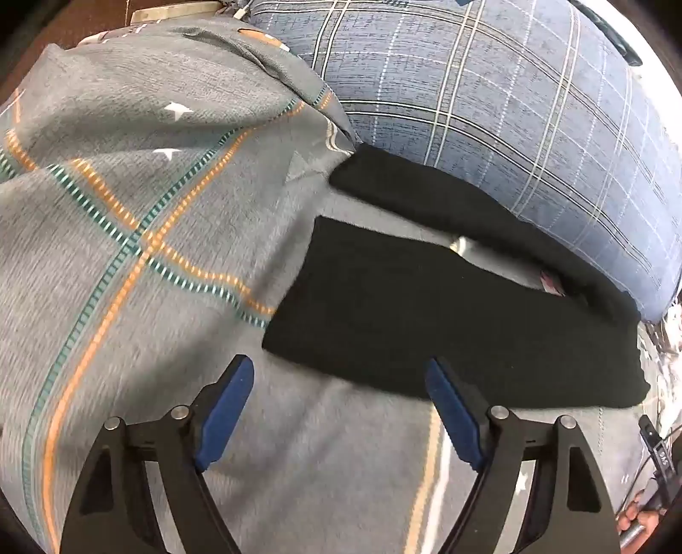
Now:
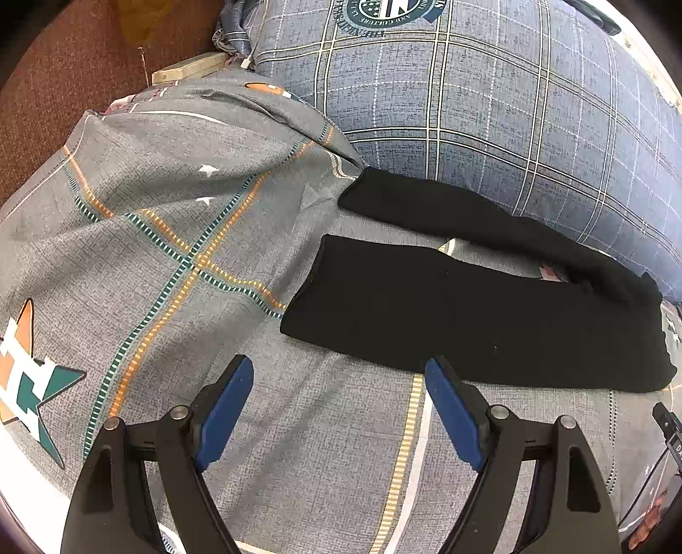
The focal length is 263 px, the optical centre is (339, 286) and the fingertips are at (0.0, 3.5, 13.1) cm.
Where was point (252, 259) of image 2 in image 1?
[224, 242]
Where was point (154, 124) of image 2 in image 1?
[119, 55]
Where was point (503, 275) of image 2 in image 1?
[511, 284]
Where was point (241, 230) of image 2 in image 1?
[211, 200]
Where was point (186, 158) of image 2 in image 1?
[150, 93]
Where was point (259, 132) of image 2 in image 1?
[250, 76]
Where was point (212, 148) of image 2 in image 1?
[188, 88]
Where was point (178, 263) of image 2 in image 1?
[119, 245]
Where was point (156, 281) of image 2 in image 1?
[85, 275]
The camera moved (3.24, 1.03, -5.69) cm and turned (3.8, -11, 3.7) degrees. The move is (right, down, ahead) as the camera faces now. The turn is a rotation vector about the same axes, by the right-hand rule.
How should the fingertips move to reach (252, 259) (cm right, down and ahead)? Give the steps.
In image 1: (224, 242)
Lens distortion: too large to triangulate
Depth by eye ≈ 21.0 cm
Right of the camera ≈ -7.2 cm
Down from the camera ≈ -2.2 cm
Offset = (right, down, depth) - fingertips = (-7.2, -2.2, 21.0) - (0.0, 3.5, 13.1) = (-7.2, -5.7, 7.9) cm
Would the fingertips close on that exact spot? no
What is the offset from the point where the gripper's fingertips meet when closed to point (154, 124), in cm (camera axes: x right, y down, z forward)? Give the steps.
In image 1: (119, 55)
Lens distortion: too large to triangulate
Depth by eye ≈ 16.8 cm
Right of the camera ≈ -17.7 cm
Down from the camera ≈ -15.5 cm
Offset = (right, down, depth) - fingertips = (-17.7, -15.5, 16.8) - (0.0, 3.5, 13.1) = (-17.7, -19.0, 3.7) cm
Would the fingertips close on that exact spot? no
